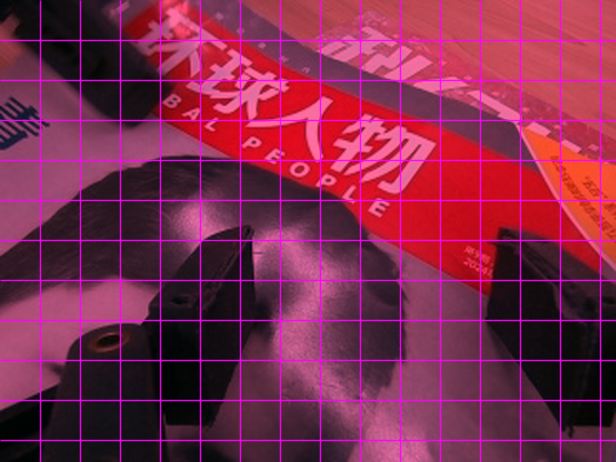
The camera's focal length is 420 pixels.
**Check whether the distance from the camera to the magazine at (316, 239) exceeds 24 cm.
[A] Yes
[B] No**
B

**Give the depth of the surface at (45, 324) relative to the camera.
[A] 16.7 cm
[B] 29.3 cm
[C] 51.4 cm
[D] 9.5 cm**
D

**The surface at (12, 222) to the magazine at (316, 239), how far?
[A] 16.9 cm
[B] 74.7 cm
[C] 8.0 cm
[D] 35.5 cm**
C

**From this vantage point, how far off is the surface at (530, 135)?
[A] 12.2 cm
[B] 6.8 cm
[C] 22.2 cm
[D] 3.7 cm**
A

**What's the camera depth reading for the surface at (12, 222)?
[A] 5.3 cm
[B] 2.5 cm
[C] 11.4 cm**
C

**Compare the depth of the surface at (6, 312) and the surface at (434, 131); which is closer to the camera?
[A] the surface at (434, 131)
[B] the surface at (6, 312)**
B

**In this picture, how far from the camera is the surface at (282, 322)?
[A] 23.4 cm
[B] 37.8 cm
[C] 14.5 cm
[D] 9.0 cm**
D

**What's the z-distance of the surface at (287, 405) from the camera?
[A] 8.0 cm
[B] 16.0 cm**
A

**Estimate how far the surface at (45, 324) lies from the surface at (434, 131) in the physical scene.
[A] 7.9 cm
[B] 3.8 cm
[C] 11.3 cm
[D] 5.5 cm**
C

